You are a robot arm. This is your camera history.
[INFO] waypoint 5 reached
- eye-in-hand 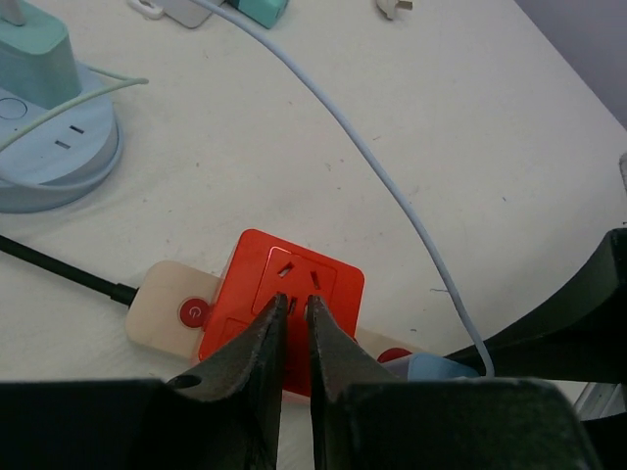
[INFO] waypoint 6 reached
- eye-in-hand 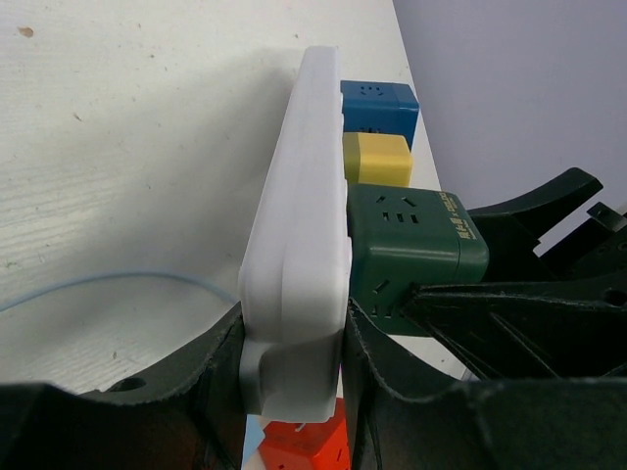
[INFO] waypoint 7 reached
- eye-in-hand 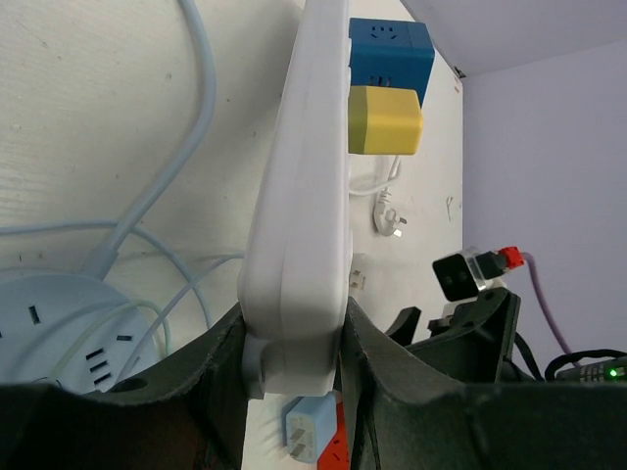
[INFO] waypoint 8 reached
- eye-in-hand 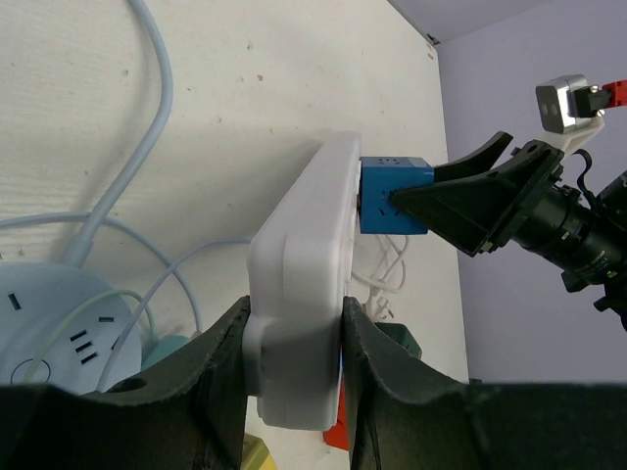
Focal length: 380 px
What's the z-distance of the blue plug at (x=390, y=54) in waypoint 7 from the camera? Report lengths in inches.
10.2

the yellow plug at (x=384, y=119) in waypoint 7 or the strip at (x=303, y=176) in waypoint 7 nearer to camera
strip

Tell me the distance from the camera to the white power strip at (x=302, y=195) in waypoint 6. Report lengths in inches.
5.2

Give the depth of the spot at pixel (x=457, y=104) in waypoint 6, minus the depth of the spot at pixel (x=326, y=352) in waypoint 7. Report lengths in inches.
20.6

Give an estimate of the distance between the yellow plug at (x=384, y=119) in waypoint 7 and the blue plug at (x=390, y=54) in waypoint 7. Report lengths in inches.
3.0

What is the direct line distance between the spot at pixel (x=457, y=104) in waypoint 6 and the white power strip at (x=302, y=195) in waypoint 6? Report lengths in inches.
23.5

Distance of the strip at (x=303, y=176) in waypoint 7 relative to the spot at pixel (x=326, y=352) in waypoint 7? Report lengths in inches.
2.2

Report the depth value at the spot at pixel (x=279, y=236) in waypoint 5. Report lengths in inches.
10.5

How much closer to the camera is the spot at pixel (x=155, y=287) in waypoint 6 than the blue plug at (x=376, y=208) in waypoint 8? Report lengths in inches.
3.2

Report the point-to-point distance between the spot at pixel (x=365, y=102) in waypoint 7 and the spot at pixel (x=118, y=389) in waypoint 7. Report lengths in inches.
7.7

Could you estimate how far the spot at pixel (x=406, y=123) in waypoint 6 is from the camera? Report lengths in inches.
11.4

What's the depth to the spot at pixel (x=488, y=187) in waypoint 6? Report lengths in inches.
25.6

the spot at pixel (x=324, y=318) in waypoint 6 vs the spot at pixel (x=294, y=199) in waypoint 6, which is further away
spot at pixel (x=294, y=199) in waypoint 6

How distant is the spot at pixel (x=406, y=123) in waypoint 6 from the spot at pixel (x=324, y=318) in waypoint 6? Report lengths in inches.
8.7

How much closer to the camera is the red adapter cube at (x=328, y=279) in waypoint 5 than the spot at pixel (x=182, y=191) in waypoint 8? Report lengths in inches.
4.0

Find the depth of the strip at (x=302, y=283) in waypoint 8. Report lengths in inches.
4.5

